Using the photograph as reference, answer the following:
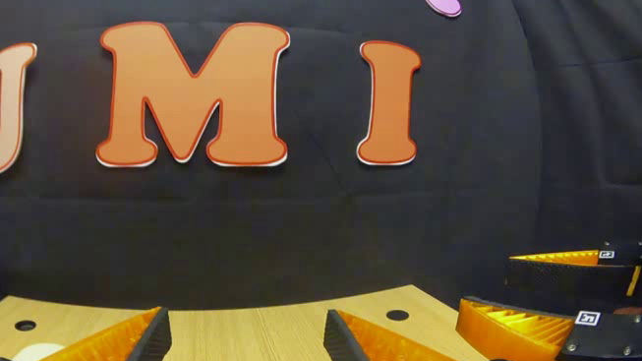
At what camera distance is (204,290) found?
0.698 meters

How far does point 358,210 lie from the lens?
2.489 ft

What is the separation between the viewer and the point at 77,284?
1.864 ft

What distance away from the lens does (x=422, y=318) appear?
70.4 centimetres

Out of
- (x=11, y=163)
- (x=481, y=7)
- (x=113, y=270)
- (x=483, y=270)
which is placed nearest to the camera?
(x=11, y=163)

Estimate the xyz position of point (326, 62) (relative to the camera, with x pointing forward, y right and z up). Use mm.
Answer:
(652, 23, 293)

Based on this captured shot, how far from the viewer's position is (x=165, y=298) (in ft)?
2.191

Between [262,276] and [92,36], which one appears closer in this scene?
[92,36]

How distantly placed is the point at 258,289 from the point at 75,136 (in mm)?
600

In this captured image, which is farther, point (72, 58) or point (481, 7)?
point (481, 7)

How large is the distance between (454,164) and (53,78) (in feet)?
3.295

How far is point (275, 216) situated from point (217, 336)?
1.309 feet

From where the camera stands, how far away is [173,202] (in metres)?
0.613

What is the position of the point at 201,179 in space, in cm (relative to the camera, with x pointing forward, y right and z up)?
(62.3, -24.9, 0.2)

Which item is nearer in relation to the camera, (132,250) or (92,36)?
(92,36)

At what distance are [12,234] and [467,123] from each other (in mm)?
1234

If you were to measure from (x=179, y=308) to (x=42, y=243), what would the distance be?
1.316 ft

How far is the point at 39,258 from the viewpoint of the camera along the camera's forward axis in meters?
0.514

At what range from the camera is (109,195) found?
21.72 inches

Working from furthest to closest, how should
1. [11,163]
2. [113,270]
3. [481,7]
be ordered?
1. [481,7]
2. [113,270]
3. [11,163]

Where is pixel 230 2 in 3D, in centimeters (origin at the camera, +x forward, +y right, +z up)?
(54.8, -16.9, 43.0)

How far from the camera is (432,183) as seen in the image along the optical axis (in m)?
0.810

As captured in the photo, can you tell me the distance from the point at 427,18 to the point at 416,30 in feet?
0.227
